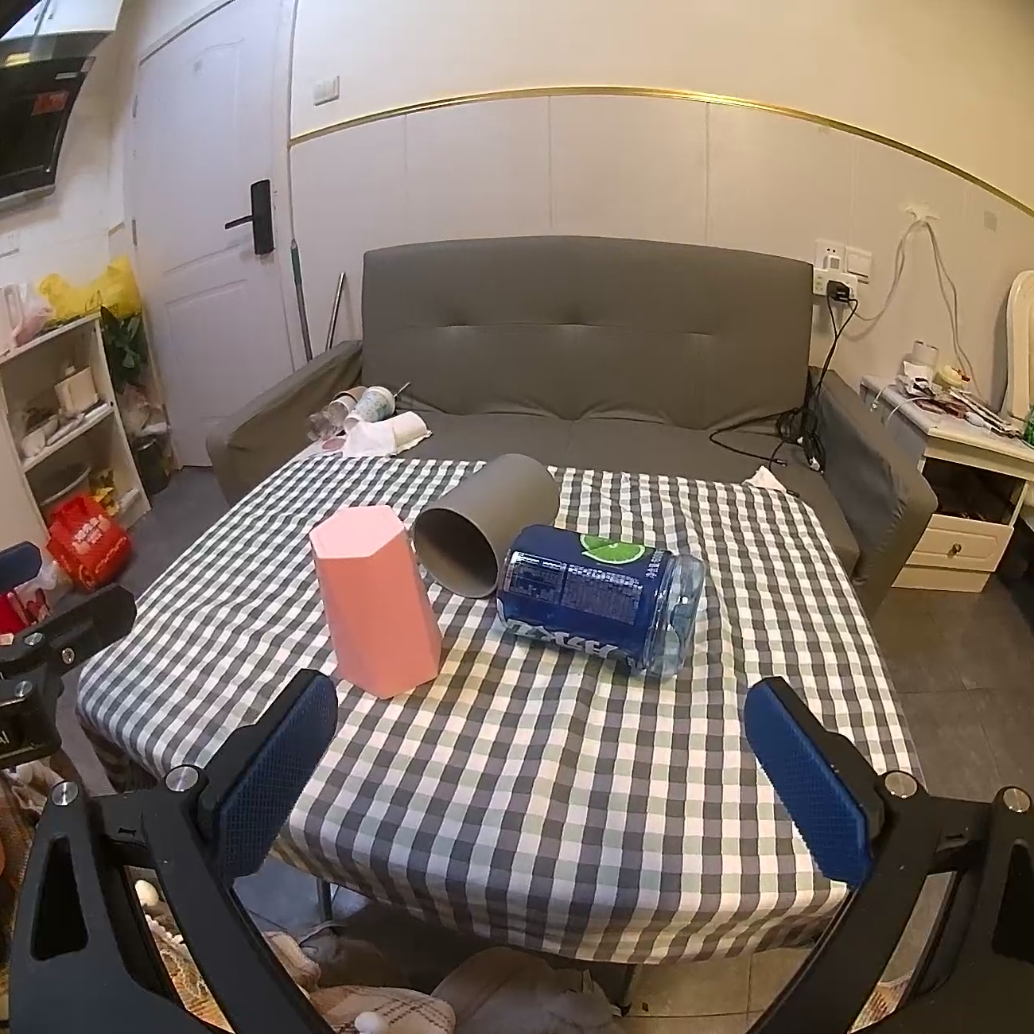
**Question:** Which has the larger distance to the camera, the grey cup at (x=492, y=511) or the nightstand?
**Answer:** the nightstand

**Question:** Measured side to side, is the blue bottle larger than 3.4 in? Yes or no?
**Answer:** no

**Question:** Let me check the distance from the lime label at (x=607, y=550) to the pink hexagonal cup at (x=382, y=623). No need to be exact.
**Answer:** approximately 5 in

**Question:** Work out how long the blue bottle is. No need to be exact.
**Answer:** approximately 4 in

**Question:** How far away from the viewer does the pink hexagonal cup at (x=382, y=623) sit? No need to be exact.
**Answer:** approximately 10 in

